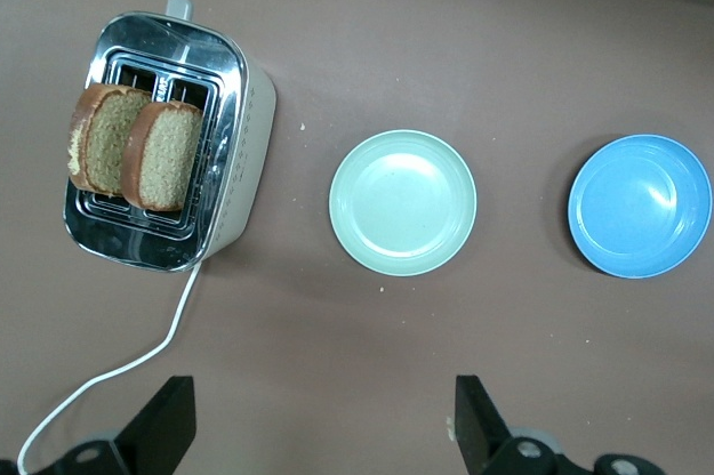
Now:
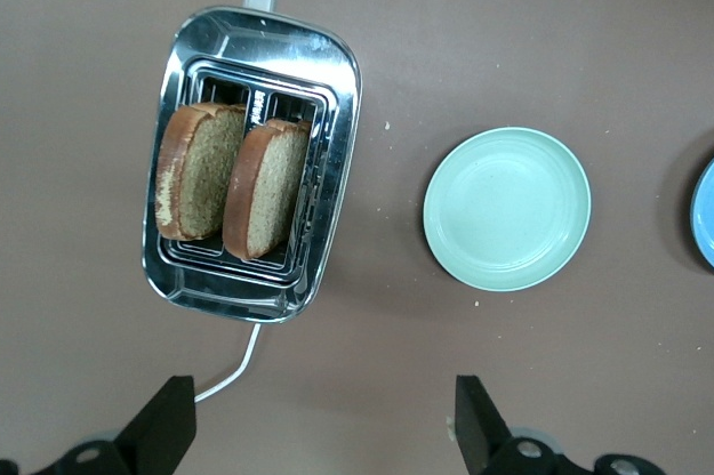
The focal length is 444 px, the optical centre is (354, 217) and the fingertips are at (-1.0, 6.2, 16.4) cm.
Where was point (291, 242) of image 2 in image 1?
[187, 202]
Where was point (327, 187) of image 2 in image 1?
[215, 156]
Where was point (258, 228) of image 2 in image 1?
[153, 184]
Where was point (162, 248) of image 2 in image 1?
[80, 202]
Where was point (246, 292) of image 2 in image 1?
[147, 243]
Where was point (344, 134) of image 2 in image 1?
[230, 113]
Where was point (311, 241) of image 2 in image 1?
[202, 201]
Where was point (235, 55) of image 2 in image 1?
[146, 48]
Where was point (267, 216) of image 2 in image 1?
[163, 176]
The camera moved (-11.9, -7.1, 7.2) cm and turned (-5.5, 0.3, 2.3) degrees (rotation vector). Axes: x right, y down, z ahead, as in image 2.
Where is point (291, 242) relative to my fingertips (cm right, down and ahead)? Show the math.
Match in image 1: (187, 202)
Lens distortion: small
Without the rotation = (187, 202) rotated by (5.5, -0.3, -2.3) degrees = (182, 166)
Shift in x = 182 − 291 = -109 px
Pixels from centre = 182 − 354 = -172 px
Depth = (focal length × move right − pixels from centre × move ahead) ÷ shift = (444 × (-11.9) − (-172) × 7.2) ÷ (-109) = (-5283.6 − (-1238.4)) ÷ (-109) = -4045.2 ÷ (-109) = 37.1 cm
Right of the camera = (x − centre x) × depth ÷ focal length = (291 − 354) × 37.1 ÷ 444 = -5.3 cm
Down from the camera = (y − centre y) × depth ÷ focal length = (242 − 217) × 37.1 ÷ 444 = 2.1 cm
From the fingertips = (right, down, depth) − fingertips = (-5.3, 2.1, 37.1) − (-1.0, 6.2, 16.4) = (-4.3, -4.1, 20.7) cm
Would the fingertips close on that exact spot? no
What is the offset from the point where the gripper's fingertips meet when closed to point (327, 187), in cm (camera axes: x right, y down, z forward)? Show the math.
Match in image 1: (215, 156)
Lens distortion: small
Without the rotation = (215, 156) rotated by (5.5, -0.3, -2.3) degrees = (207, 118)
Shift in x = 207 − 327 = -120 px
Pixels from centre = 207 − 354 = -147 px
Depth = (focal length × move right − pixels from centre × move ahead) ÷ shift = (444 × (-11.9) − (-147) × 7.2) ÷ (-120) = (-5283.6 − (-1058.4)) ÷ (-120) = -4225.2 ÷ (-120) = 35.2 cm
Right of the camera = (x − centre x) × depth ÷ focal length = (327 − 354) × 35.2 ÷ 444 = -2.1 cm
Down from the camera = (y − centre y) × depth ÷ focal length = (187 − 217) × 35.2 ÷ 444 = -2.4 cm
From the fingertips = (right, down, depth) − fingertips = (-2.1, -2.4, 35.2) − (-1.0, 6.2, 16.4) = (-1.1, -8.6, 18.8) cm
Would the fingertips close on that exact spot? no
